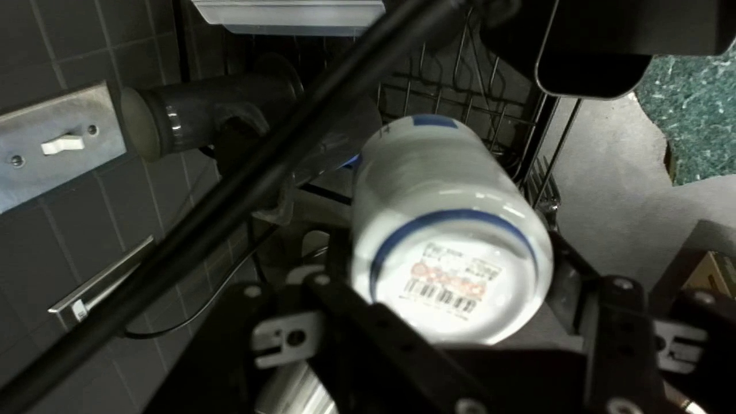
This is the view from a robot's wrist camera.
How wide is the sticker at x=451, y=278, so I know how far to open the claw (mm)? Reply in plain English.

A grasp on the sticker at x=451, y=278 requires a jaw opening of about 27 millimeters.

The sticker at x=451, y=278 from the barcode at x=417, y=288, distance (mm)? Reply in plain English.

The barcode at x=417, y=288 lies at a distance from the sticker at x=451, y=278 of about 12 millimeters.

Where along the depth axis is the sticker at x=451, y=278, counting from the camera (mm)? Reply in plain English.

The range from the camera to the sticker at x=451, y=278 is 142 millimeters.

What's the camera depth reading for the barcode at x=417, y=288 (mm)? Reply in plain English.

The barcode at x=417, y=288 sits 144 millimeters from the camera.

